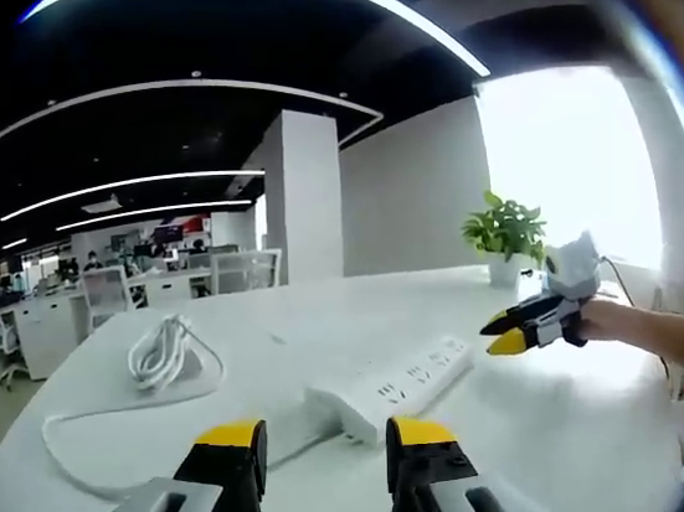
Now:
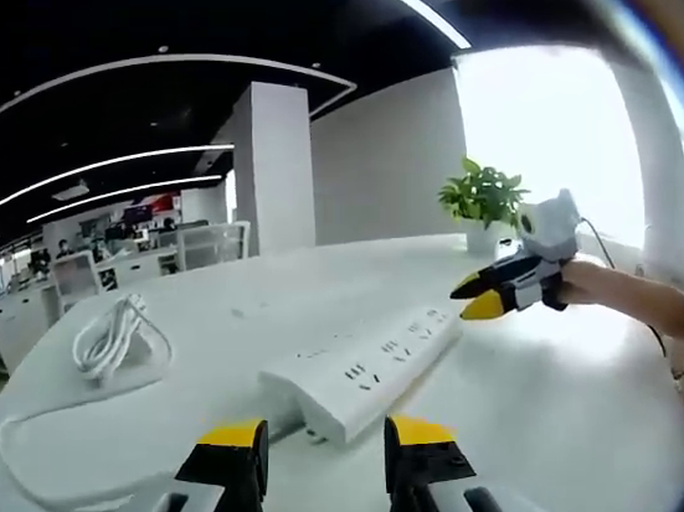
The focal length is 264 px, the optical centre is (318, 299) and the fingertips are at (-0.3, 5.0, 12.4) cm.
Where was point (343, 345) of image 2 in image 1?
[376, 369]
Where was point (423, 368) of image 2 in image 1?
[442, 389]
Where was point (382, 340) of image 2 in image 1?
[408, 365]
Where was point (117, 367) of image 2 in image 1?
[172, 380]
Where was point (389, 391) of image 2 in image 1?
[412, 405]
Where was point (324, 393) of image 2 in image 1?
[360, 403]
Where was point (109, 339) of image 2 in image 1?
[163, 353]
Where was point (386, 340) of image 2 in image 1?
[412, 365]
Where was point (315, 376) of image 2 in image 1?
[353, 391]
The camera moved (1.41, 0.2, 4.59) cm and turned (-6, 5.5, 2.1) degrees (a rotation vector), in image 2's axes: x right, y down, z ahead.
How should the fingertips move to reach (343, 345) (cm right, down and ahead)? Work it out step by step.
Same point in image 1: (376, 369)
Lens distortion: small
Without the rotation = (376, 369) rotated by (6, -5.5, -2.1) degrees = (351, 338)
Disparity in x = 351 - 343 = 8 px, too small to triangulate
Depth ≈ 19.5 cm
Right of the camera = (x - centre x) × depth / focal length = (343 - 318) × 19.5 / 264 = 1.8 cm
Down from the camera = (y - centre y) × depth / focal length = (345 - 299) × 19.5 / 264 = 3.4 cm
Offset = (right, down, depth) - fingertips = (1.8, 3.4, 19.5) - (-0.3, 5.0, 12.4) = (2.1, -1.6, 7.1) cm
Between the fingers? no
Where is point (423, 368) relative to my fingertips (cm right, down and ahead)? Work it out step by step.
Same point in image 1: (442, 389)
Lens distortion: too large to triangulate
Depth ≈ 20.6 cm
Right of the camera ≈ 8.9 cm
Down from the camera ≈ 5.9 cm
Offset = (right, down, depth) - fingertips = (8.9, 5.9, 20.6) - (-0.3, 5.0, 12.4) = (9.2, 0.9, 8.2) cm
Between the fingers? no
